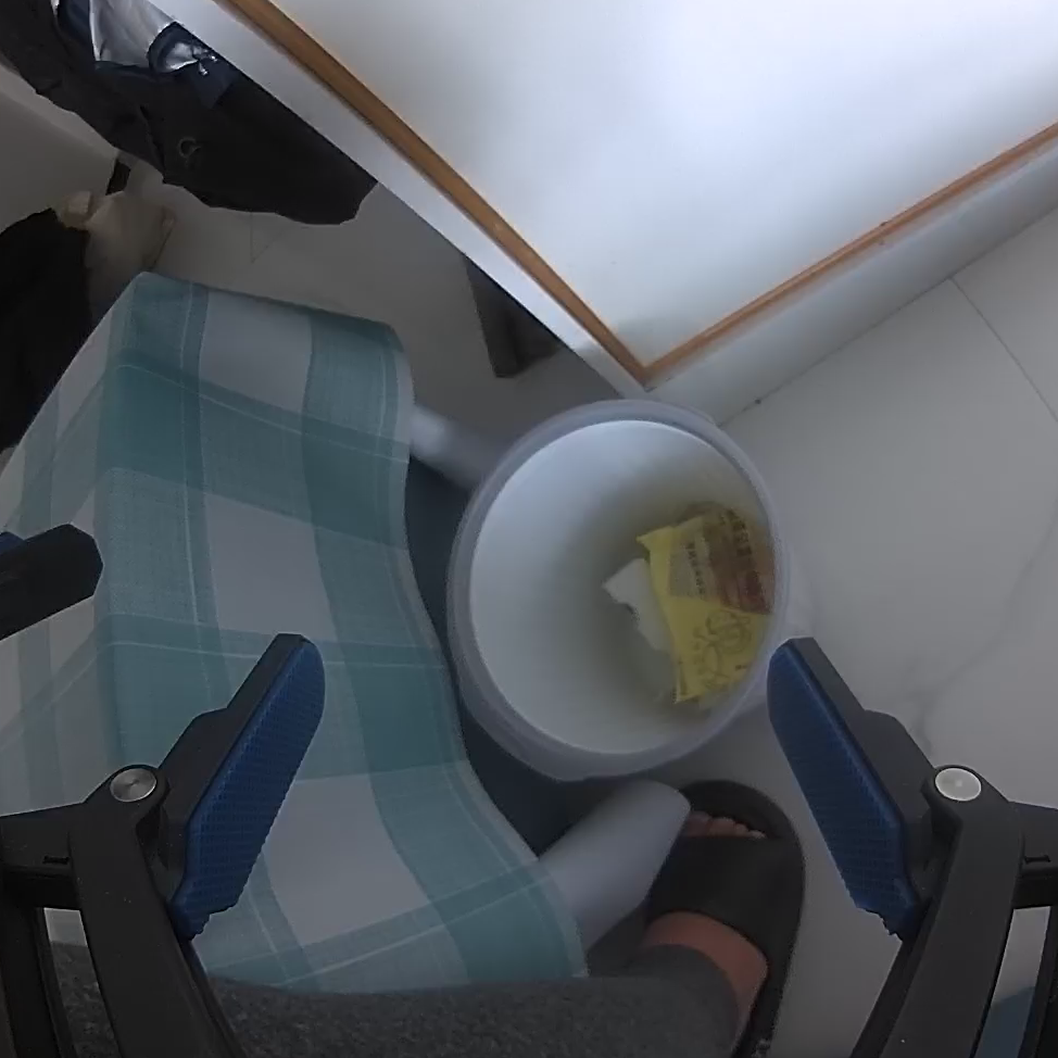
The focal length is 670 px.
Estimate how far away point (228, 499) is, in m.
0.31
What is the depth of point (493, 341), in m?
0.72
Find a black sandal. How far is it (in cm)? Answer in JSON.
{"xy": [745, 883], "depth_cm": 38.8}
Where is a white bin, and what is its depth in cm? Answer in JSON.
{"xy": [545, 667], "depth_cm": 42.5}
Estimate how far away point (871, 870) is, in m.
0.07
